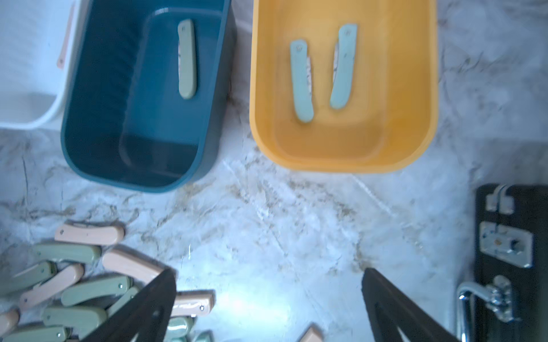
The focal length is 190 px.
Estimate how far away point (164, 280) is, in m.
0.086
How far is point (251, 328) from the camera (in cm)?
23.2
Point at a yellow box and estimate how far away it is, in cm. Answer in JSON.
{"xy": [374, 137], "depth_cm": 22.7}
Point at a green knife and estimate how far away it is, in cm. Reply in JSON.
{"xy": [115, 285], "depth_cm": 24.6}
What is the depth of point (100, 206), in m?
0.268
